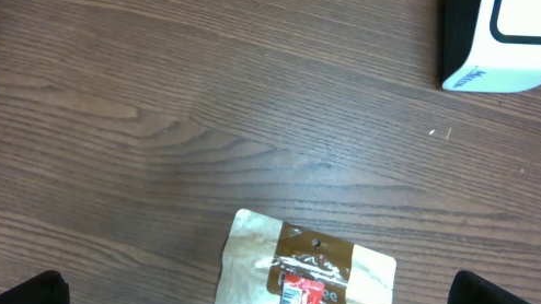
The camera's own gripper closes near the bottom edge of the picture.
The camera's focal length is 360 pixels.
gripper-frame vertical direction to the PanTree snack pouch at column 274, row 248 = down
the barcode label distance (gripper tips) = 23.0 centimetres
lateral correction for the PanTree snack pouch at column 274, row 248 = right 2.0 centimetres
